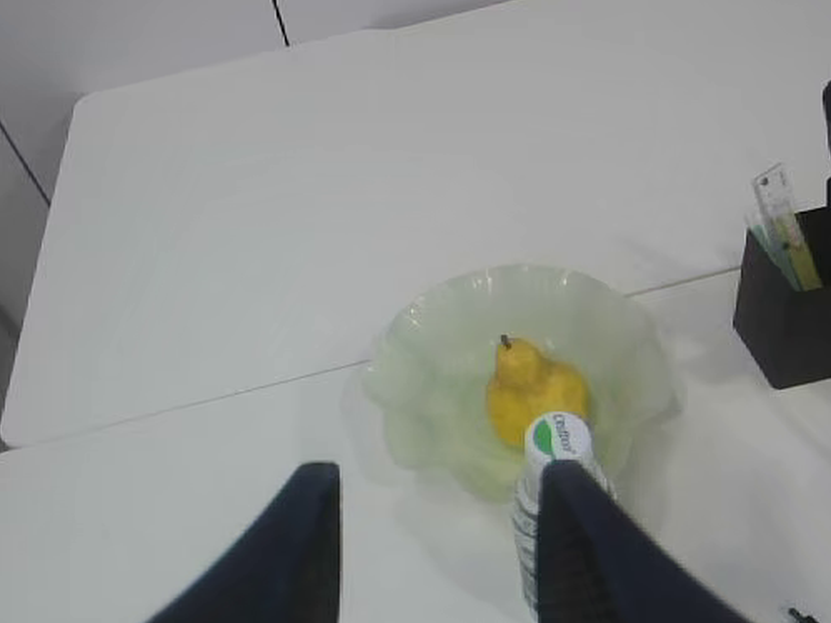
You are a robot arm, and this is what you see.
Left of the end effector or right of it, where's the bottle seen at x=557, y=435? Should be right.
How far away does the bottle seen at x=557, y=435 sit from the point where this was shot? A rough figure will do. Somewhere near 39 centimetres.
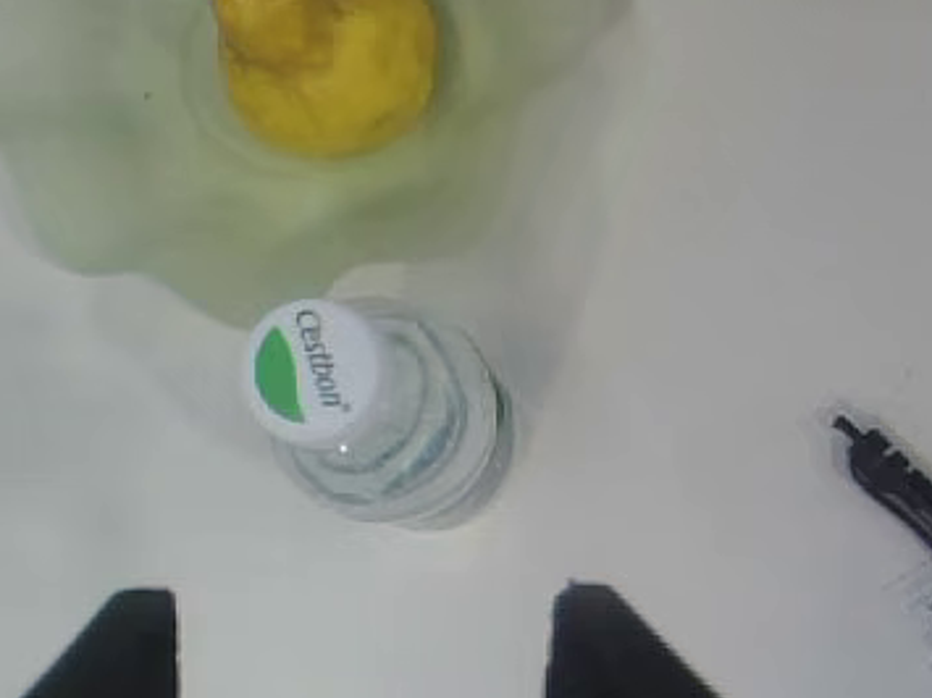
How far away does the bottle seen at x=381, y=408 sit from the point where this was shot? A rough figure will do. Somewhere near 27 centimetres.
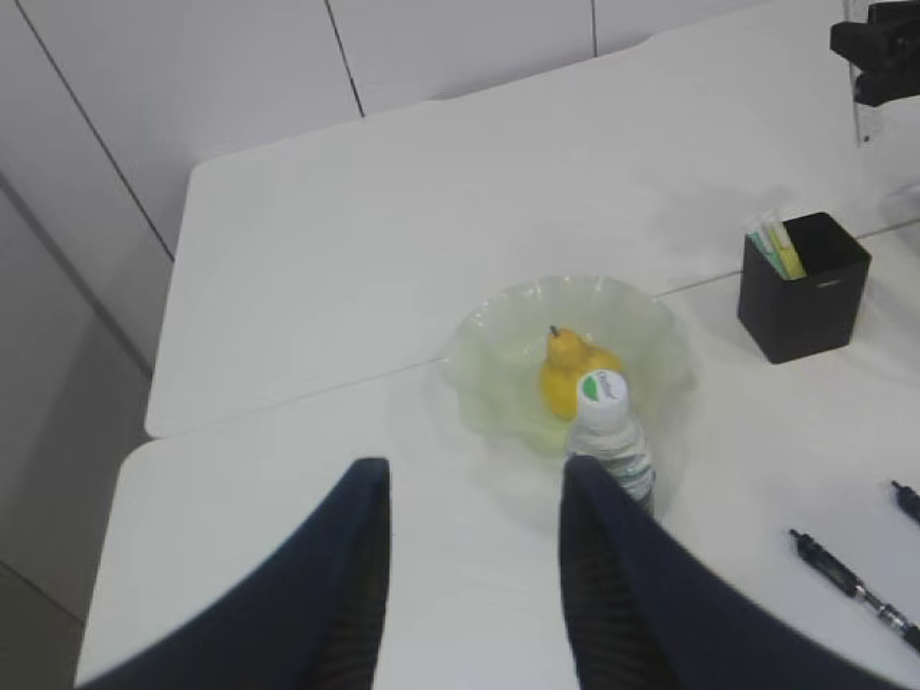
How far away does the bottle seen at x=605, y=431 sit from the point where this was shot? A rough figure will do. Somewhere near 44 centimetres.
